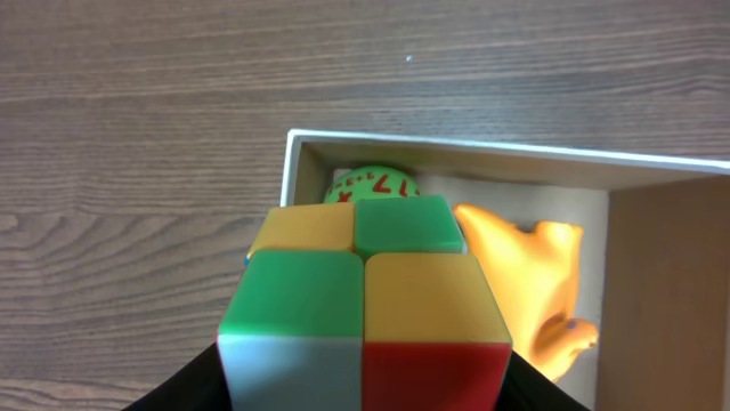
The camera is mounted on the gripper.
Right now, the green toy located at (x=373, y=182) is 11 cm from the gripper tips.
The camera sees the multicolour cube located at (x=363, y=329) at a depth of 7 cm.
